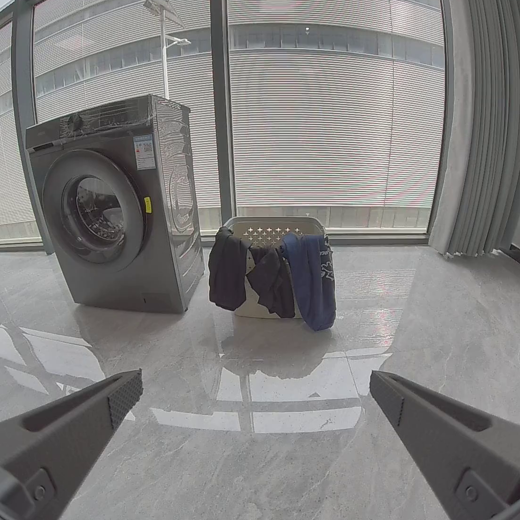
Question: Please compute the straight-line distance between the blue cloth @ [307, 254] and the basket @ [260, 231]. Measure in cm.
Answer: 32.8

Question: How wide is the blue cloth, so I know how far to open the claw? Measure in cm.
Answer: 14.2

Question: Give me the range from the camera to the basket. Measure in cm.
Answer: 106.6

